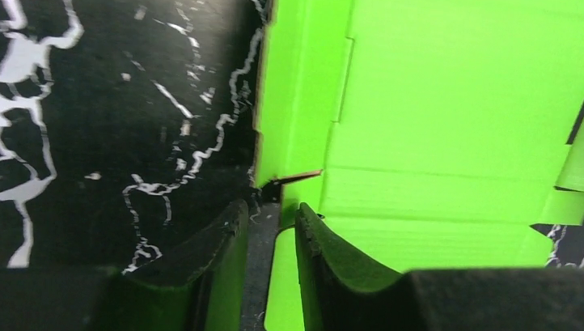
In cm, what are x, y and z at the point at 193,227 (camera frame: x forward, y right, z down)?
(15.1, -4.3, 2.7)

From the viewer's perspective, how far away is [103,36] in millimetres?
113

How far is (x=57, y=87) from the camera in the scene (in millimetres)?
113

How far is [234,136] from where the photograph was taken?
5.65 inches

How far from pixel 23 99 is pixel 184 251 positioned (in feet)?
0.258

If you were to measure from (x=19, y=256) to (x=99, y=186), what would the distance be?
41 mm

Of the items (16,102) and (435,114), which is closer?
(16,102)

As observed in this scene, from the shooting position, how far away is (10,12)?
10.2 centimetres

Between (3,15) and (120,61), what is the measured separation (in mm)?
35

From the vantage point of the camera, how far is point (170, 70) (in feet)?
0.410

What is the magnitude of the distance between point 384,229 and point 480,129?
6.9 cm

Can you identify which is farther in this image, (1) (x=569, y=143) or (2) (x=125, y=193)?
(1) (x=569, y=143)

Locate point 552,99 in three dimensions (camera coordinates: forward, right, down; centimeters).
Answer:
(17.9, 12.9, -3.3)

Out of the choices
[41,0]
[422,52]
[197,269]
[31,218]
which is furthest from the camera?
[422,52]

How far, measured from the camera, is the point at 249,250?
16.6cm

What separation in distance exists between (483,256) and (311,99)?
0.478 ft

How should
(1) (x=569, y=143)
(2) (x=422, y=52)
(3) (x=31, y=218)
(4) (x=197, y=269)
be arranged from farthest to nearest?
(1) (x=569, y=143)
(2) (x=422, y=52)
(3) (x=31, y=218)
(4) (x=197, y=269)

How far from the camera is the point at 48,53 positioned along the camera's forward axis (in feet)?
0.358

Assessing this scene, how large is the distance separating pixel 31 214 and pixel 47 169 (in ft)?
0.063

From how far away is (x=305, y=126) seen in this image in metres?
0.149

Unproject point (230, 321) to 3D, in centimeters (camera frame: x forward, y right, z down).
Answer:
(10.5, -1.9, 4.8)

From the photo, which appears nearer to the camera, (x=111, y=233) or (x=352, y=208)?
(x=111, y=233)

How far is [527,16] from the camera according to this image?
0.161 metres
